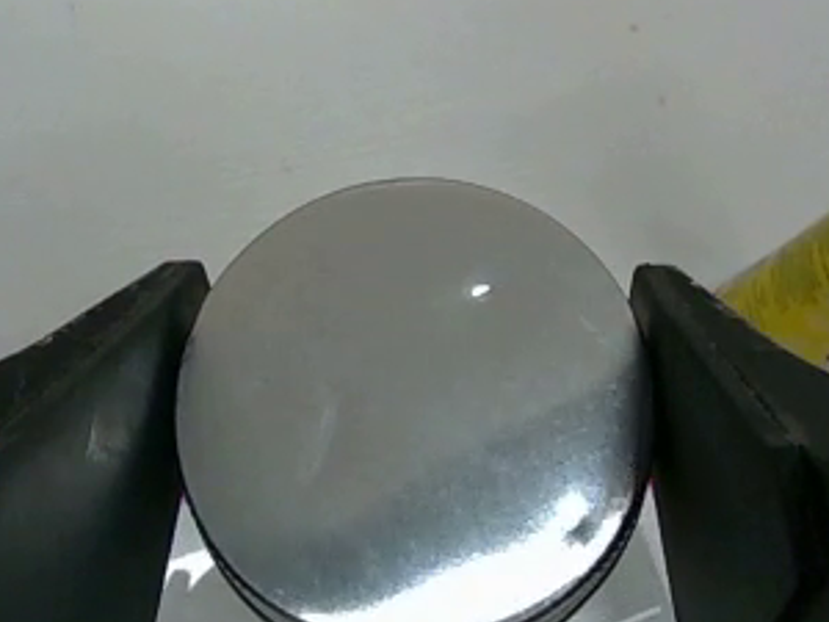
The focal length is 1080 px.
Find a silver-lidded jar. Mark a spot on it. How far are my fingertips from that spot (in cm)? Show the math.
Where the fingertips would meet: at (417, 290), depth ≈ 14.9 cm
Silver-lidded jar: at (413, 391), depth ≈ 12.2 cm
Ahead = object depth − fingertip depth = 12.2 − 14.9 = -2.7 cm
Right of the fingertips ≈ 0.0 cm
Down from the fingertips ≈ 0.8 cm
Total distance = √(ahead² + right² + down²) = √((-2.7)² + 0.0² + 0.8²) = 2.8 cm
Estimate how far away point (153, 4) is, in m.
0.37
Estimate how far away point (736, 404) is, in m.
0.09
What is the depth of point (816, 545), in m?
0.07
